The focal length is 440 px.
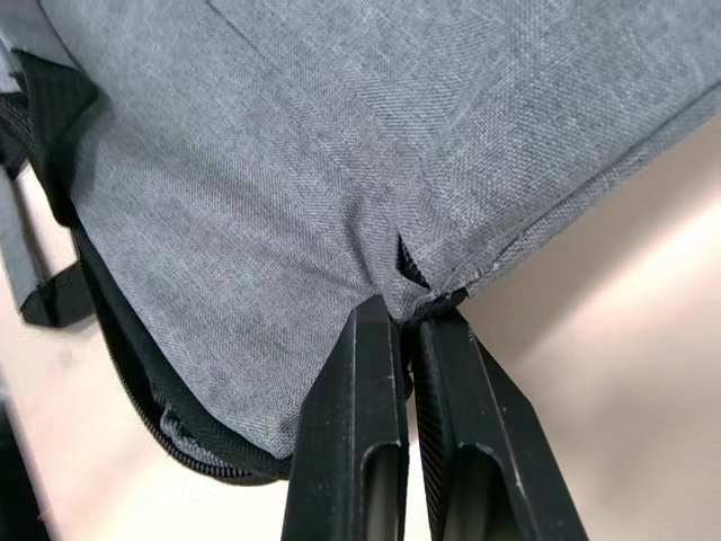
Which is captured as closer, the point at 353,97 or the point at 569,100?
the point at 569,100

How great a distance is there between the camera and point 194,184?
0.12 m

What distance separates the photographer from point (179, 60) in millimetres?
123

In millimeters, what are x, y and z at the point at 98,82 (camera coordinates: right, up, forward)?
(-87, 63, 145)

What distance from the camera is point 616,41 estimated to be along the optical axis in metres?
0.06

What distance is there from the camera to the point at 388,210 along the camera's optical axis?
0.297ft

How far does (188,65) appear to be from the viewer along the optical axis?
12.2 centimetres

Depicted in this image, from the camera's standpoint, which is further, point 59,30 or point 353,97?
point 59,30

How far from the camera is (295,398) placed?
0.345 ft

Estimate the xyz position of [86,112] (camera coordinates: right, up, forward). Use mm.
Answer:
(-92, 54, 147)

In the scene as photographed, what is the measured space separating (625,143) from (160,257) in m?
0.12

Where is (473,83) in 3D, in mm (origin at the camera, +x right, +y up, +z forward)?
(19, 31, 73)

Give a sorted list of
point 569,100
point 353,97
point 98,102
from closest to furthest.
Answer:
1. point 569,100
2. point 353,97
3. point 98,102

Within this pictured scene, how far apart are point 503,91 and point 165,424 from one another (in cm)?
12.0

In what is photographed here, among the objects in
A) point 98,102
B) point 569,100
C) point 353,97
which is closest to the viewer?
point 569,100

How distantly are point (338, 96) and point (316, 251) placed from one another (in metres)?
0.04

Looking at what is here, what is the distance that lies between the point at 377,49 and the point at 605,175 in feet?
0.17

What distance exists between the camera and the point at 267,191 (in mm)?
110

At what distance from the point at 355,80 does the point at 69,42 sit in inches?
5.14

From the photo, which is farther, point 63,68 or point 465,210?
point 63,68

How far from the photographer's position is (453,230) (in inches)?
2.82

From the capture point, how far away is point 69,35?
159 millimetres

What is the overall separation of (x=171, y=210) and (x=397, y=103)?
0.246 feet
